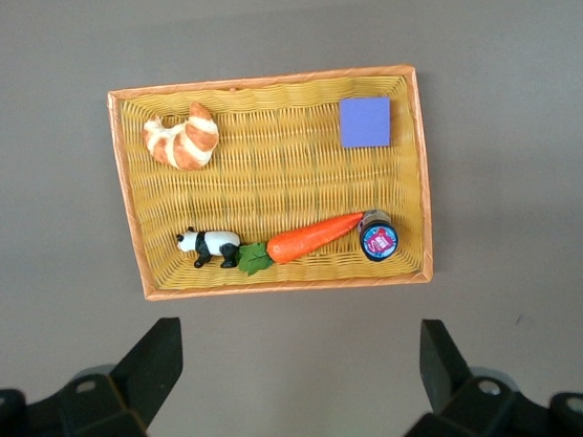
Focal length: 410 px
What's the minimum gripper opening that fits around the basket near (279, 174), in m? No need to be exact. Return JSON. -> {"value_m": 0.28}
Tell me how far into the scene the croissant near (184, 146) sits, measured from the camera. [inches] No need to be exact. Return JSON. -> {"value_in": 21}
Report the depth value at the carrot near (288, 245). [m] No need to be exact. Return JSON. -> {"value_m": 0.56}
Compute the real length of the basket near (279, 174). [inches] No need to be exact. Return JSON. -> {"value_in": 15}
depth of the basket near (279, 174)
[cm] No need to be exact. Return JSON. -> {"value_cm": 58}
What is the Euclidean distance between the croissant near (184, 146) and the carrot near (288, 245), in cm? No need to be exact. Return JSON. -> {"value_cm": 19}
